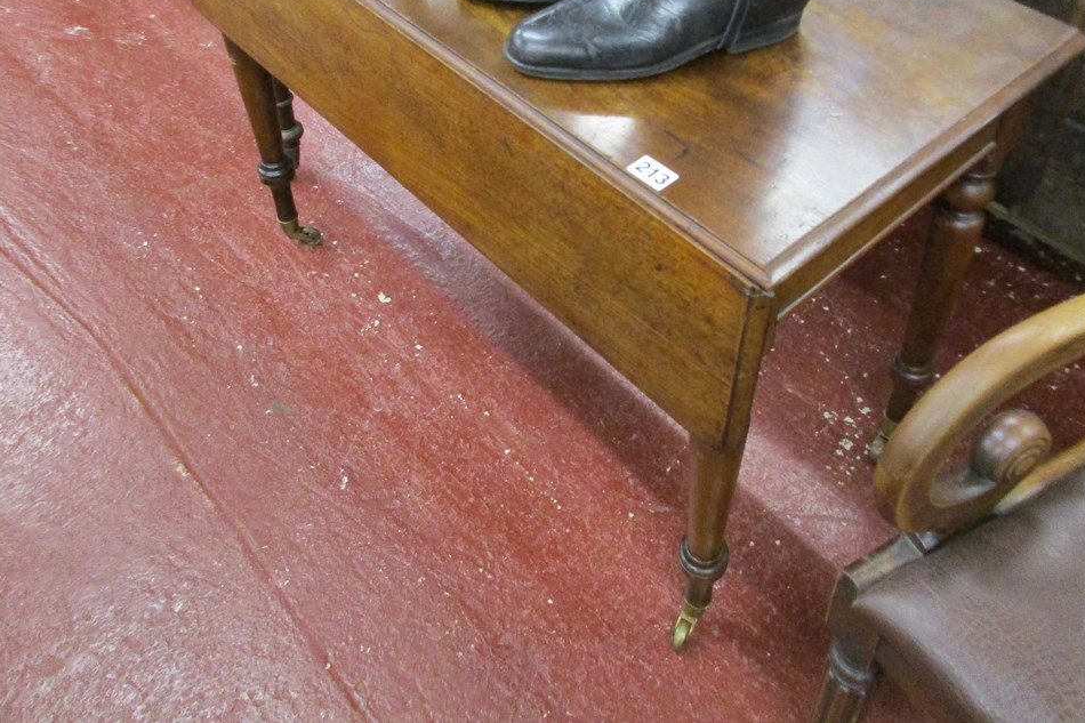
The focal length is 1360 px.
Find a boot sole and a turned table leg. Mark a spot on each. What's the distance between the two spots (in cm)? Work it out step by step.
Boot sole: pixel (668, 65), depth ≈ 133.1 cm
Turned table leg: pixel (937, 290), depth ≈ 154.3 cm
Offset in the image plane ≈ 39.4 cm
Depth offset = 154.3 - 133.1 = 21.2 cm
Distance = sqrt(offset in the image plane^2 + depth offset^2) = sqrt(39.4^2 + 21.2^2) = 44.7 cm
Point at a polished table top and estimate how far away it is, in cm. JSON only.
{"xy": [700, 115], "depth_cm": 130.0}
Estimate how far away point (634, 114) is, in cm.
129.8
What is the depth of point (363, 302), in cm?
200.2
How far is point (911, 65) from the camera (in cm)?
135.1
